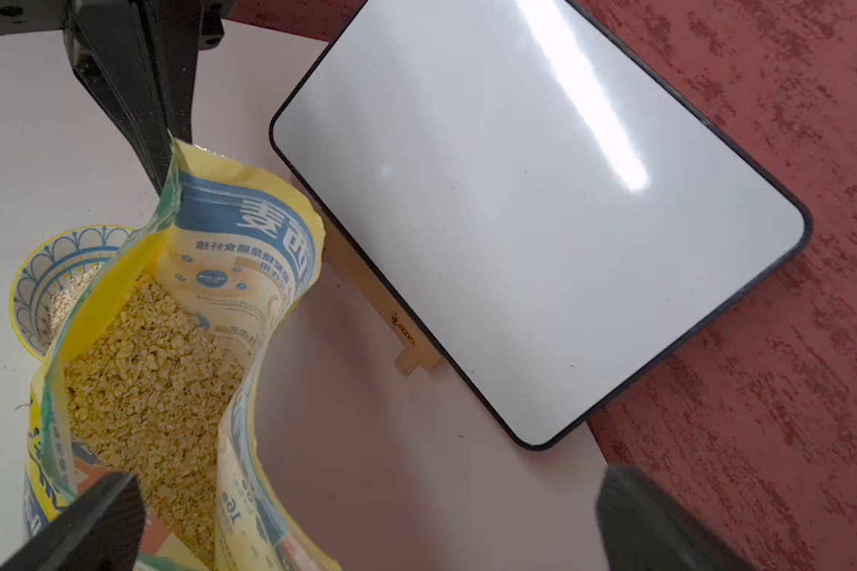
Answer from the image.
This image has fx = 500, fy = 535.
Input: I want to know how far the bag is from the camera. Use inches.
Output: 8.9 in
Input: What's the depth to the whiteboard in inches?
Output: 17.5 in
Input: What is the longest dimension of the whiteboard in inches?
Output: 16.3 in
